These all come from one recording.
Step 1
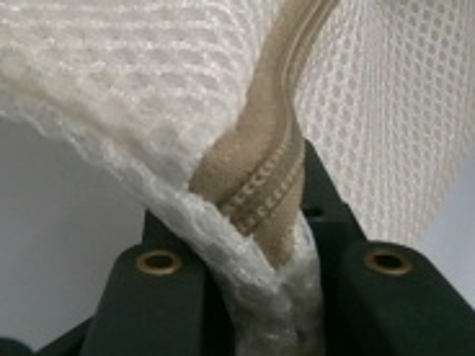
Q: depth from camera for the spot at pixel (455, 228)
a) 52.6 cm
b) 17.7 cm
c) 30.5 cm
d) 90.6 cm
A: b) 17.7 cm
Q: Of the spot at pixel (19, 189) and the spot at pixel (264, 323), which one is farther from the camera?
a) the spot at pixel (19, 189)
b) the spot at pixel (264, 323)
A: a) the spot at pixel (19, 189)
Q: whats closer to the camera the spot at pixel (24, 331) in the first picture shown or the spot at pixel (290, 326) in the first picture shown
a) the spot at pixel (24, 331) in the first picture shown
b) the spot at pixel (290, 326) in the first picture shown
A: b) the spot at pixel (290, 326) in the first picture shown
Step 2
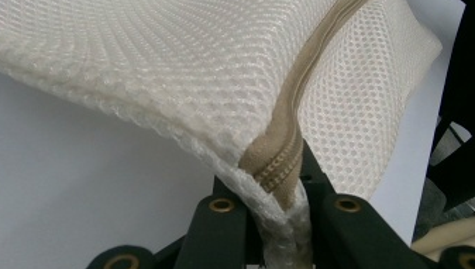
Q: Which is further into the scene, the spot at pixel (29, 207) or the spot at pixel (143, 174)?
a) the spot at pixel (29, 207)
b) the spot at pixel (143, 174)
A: b) the spot at pixel (143, 174)
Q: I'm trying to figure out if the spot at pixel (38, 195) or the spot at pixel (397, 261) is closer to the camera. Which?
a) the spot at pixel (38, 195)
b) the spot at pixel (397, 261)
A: b) the spot at pixel (397, 261)
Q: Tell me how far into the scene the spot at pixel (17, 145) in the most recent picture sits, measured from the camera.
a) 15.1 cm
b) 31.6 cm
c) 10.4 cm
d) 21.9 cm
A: c) 10.4 cm
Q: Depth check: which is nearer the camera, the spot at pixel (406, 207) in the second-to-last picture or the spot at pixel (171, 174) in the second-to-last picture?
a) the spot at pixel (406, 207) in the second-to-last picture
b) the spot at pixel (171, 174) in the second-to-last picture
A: b) the spot at pixel (171, 174) in the second-to-last picture
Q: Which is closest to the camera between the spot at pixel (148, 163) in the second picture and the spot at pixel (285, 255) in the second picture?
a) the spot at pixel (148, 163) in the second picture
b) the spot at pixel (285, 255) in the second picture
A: b) the spot at pixel (285, 255) in the second picture
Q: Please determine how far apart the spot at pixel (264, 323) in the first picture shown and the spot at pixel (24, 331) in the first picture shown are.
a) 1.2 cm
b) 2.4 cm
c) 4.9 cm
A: c) 4.9 cm
